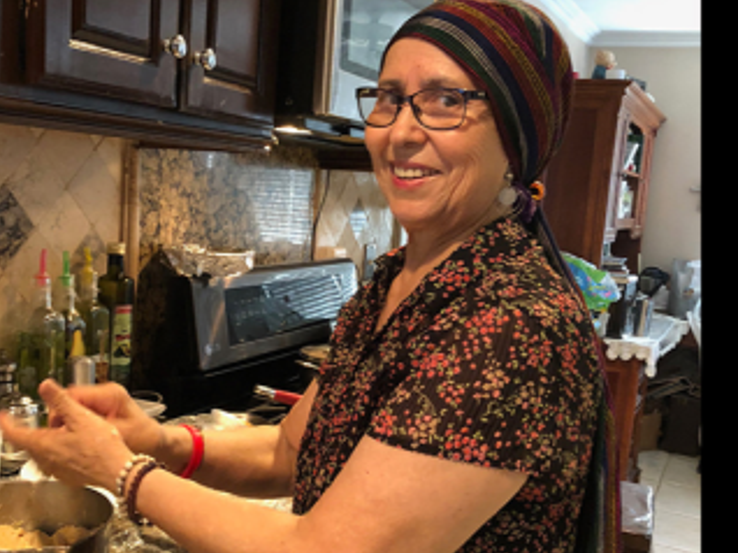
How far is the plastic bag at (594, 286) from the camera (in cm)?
380.9
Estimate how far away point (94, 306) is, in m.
1.981
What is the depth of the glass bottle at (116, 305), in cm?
203.1
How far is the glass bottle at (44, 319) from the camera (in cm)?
188.5
